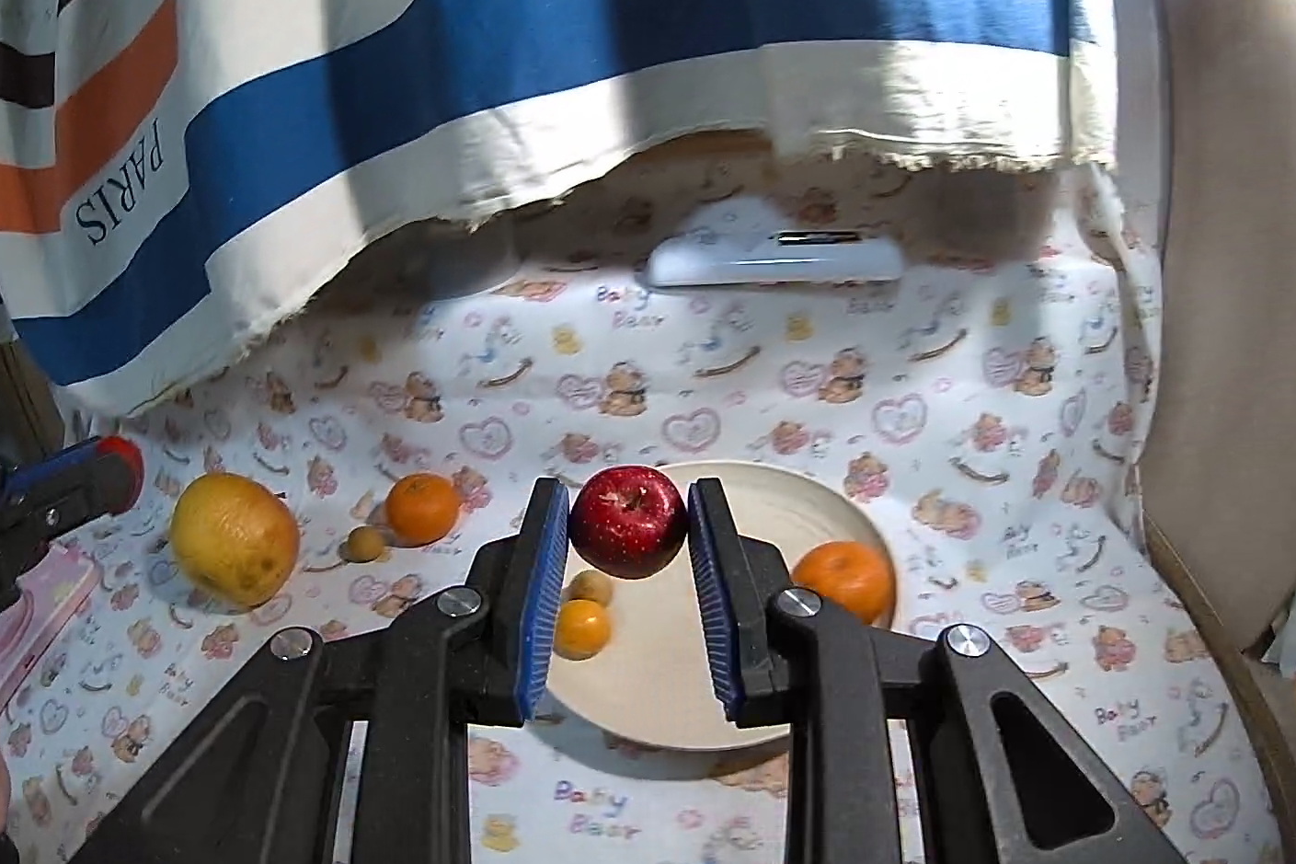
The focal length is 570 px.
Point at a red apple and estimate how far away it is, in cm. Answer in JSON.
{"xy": [627, 521], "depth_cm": 11.7}
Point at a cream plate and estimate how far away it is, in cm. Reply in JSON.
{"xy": [627, 665], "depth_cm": 24.4}
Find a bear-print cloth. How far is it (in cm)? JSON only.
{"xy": [719, 391], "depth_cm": 33.4}
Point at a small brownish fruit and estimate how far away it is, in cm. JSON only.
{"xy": [365, 541], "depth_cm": 32.7}
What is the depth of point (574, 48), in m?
0.237
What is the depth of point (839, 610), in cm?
7.5
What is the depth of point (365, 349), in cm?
34.4
